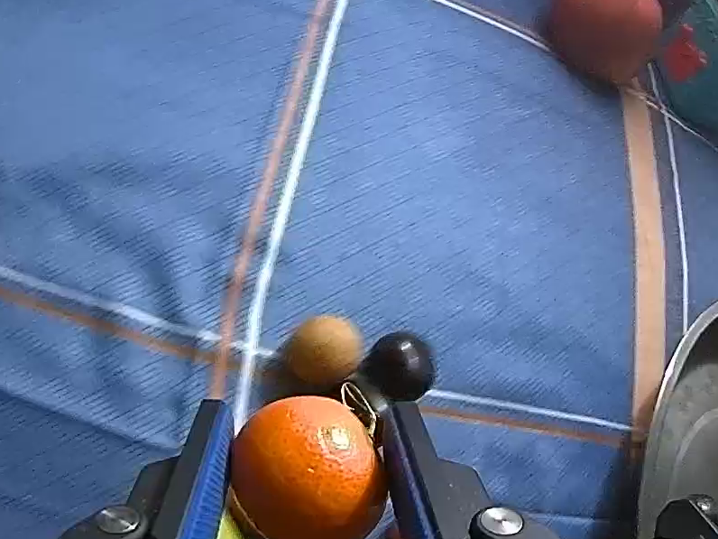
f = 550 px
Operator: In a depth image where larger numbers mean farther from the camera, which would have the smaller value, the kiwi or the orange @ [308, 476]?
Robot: the orange
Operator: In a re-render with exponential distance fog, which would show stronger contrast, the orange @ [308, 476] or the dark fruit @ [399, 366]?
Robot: the orange
